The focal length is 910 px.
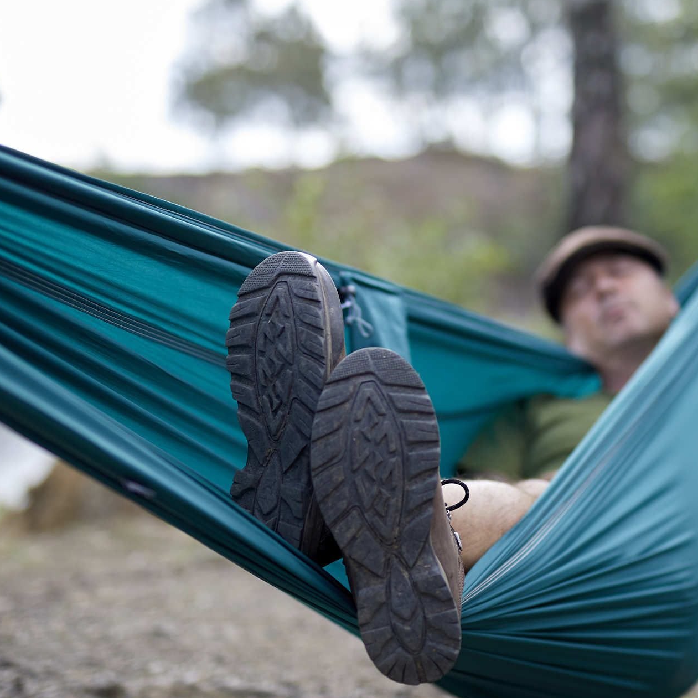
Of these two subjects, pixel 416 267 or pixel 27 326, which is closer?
pixel 27 326

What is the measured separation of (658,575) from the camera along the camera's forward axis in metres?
1.28

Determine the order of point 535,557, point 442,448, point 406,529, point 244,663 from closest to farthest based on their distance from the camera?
point 406,529 → point 535,557 → point 442,448 → point 244,663

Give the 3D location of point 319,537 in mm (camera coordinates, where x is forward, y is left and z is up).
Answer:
(1120, 36, -232)

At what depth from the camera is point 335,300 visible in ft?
3.69

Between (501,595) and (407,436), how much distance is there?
11.6 inches

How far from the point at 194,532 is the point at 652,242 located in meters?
1.40

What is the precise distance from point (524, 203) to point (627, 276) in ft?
56.5

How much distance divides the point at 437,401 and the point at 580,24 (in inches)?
88.2

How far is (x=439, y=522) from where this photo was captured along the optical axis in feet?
3.43

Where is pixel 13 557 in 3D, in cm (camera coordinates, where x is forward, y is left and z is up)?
(342, 123, -77)

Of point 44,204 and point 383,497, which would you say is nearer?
point 383,497

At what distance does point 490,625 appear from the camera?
3.83 ft

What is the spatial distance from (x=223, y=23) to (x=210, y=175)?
7550 millimetres

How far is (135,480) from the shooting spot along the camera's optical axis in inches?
41.9

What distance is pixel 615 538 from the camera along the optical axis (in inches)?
50.0

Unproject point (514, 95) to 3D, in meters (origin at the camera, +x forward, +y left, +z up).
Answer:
(24.34, -4.42, 6.77)

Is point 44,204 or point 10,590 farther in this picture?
point 10,590

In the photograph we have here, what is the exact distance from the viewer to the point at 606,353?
2.02 m

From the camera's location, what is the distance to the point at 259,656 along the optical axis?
2.30m

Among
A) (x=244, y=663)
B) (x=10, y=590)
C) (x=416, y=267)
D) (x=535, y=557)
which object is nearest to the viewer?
(x=535, y=557)

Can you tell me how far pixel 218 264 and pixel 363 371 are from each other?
43 cm

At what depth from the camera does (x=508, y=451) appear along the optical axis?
6.38 feet
